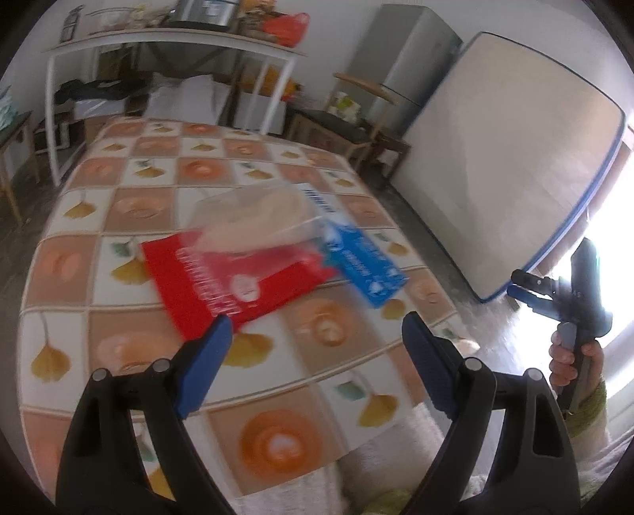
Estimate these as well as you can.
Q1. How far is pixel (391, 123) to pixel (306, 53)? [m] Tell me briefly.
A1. The estimated distance from pixel (306, 53) to pixel (391, 123) is 1.043 m.

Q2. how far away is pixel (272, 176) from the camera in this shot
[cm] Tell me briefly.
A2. Looking through the camera, pixel (272, 176) is about 43.1 cm away.

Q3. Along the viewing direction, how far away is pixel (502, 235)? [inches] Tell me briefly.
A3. Measured from the camera, pixel (502, 235) is 48.6 in away.

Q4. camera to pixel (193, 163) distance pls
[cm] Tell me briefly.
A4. The z-distance from the camera to pixel (193, 163) is 36.8 cm.

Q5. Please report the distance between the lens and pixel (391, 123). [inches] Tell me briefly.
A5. The camera is separated from pixel (391, 123) by 74.5 in.

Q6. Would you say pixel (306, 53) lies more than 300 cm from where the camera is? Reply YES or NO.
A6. NO

